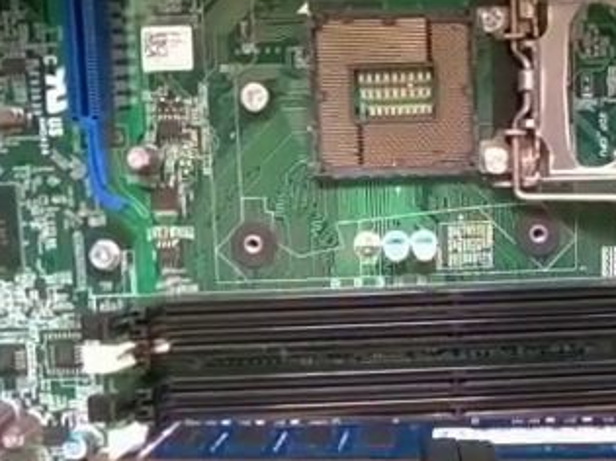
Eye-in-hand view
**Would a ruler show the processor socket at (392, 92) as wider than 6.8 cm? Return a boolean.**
false

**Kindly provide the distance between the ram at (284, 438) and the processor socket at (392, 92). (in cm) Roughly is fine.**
Approximately 9 cm.

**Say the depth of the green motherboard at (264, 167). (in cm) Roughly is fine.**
Roughly 20 cm.

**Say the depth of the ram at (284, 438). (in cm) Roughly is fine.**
Roughly 19 cm from the viewpoint.

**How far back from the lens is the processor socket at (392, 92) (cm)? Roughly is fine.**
Somewhere near 20 cm.

